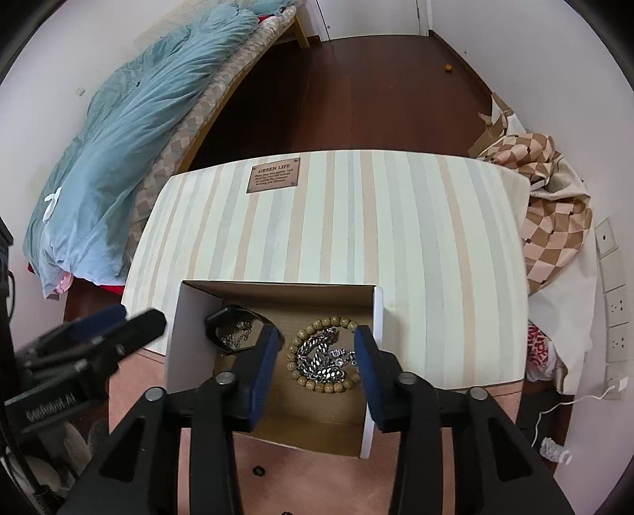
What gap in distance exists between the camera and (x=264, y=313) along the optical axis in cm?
24.5

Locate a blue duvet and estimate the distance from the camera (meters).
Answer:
[131,119], 0.350 meters

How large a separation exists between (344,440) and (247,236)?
0.242 metres

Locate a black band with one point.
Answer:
(230, 315)

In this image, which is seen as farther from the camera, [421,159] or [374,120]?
[374,120]

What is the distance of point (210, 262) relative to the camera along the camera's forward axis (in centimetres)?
29.1

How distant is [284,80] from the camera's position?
1.217m

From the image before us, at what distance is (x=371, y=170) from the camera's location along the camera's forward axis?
10.75 inches

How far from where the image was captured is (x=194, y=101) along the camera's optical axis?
0.485 metres

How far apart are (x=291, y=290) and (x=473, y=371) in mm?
181

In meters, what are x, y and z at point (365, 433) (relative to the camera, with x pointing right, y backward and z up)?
(0.031, -0.127, -0.104)

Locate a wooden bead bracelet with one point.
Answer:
[307, 329]

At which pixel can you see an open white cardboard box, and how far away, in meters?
[180, 337], 0.198 meters

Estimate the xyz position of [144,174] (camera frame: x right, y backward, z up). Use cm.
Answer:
(-36.7, -40.1, 20.4)

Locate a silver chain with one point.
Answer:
(321, 359)

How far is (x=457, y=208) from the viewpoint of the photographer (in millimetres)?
230

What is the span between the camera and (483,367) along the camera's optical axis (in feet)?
0.573

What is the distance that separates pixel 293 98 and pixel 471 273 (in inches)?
52.49

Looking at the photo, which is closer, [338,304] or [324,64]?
[338,304]

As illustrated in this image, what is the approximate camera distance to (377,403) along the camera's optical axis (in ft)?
0.211

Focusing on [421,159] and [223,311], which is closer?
[223,311]

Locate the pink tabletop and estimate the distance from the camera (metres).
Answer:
(277, 456), 0.194 metres

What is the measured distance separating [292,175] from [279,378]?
242 mm
